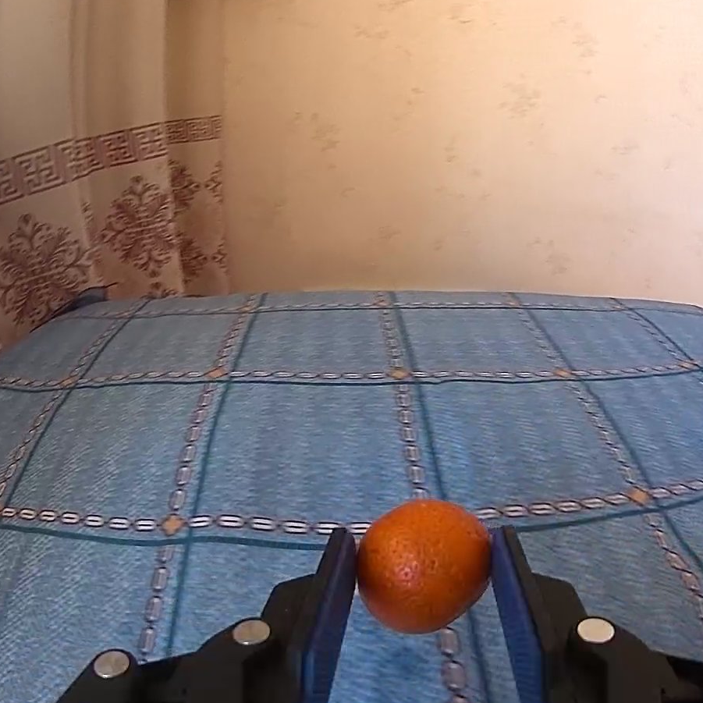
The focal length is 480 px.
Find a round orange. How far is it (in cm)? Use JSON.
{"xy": [421, 566], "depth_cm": 10.9}
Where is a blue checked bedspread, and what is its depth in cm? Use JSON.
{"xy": [126, 481], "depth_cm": 22.4}
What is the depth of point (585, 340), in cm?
40.5
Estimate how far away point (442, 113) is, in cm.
83.1
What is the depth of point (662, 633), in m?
0.184
